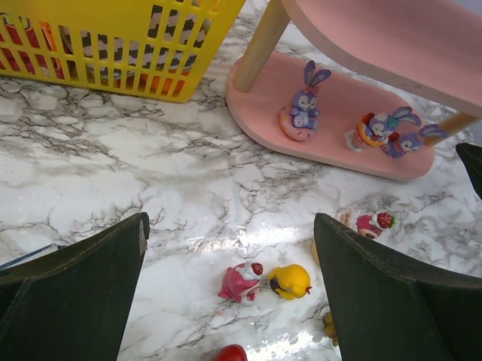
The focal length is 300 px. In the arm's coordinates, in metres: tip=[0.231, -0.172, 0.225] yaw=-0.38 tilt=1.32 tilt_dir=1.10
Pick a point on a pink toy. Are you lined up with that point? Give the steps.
Pink toy: pixel (242, 278)
Spot straight below the gripper: (169, 274)
Gap right in the picture ≈ 0.067 m
Gap up in the picture ≈ -0.008 m
Picture right, in the arm's axes = (cos(yaw), sin(yaw)) = (cos(-0.38), sin(-0.38)) = (0.929, -0.371)
Picture up, in the arm's axes = (-sin(yaw), cos(yaw)) = (0.371, 0.929)
Move = gap right × picture right + gap up × picture up = 0.067 × (0.929, -0.371) + (-0.008) × (0.371, 0.929) = (0.059, -0.032) m
Goal = tip + move = (0.231, -0.172) + (0.059, -0.032) = (0.290, -0.204) m
Distance to move = √(0.059² + (-0.032)²) = 0.067 m
Lined up (within 0.02 m)? 0.067 ≥ 0.02, so no
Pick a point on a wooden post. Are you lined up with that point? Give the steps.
Wooden post: pixel (275, 20)
Spot straight below the gripper: (169, 274)
Gap right in the picture ≈ 0.064 m
Gap up in the picture ≈ 0.247 m
Picture right, in the arm's axes = (cos(yaw), sin(yaw)) = (cos(-0.38), sin(-0.38)) = (0.929, -0.371)
Picture up, in the arm's axes = (-sin(yaw), cos(yaw)) = (0.371, 0.929)
Move = gap right × picture right + gap up × picture up = 0.064 × (0.929, -0.371) + 0.247 × (0.371, 0.929) = (0.151, 0.206) m
Goal = tip + move = (0.231, -0.172) + (0.151, 0.206) = (0.382, 0.034) m
Distance to move = √(0.151² + 0.206²) = 0.255 m
Lined up (within 0.02 m)? 0.255 ≥ 0.02, so no
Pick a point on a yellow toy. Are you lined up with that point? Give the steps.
Yellow toy: pixel (290, 281)
Spot straight below the gripper: (169, 274)
Gap right in the picture ≈ 0.124 m
Gap up in the picture ≈ -0.008 m
Picture right, in the arm's axes = (cos(yaw), sin(yaw)) = (cos(-0.38), sin(-0.38)) = (0.929, -0.371)
Picture up, in the arm's axes = (-sin(yaw), cos(yaw)) = (0.371, 0.929)
Move = gap right × picture right + gap up × picture up = 0.124 × (0.929, -0.371) + (-0.008) × (0.371, 0.929) = (0.112, -0.053) m
Goal = tip + move = (0.231, -0.172) + (0.112, -0.053) = (0.343, -0.225) m
Distance to move = √(0.112² + (-0.053)²) = 0.124 m
Lined up (within 0.02 m)? 0.124 ≥ 0.02, so no
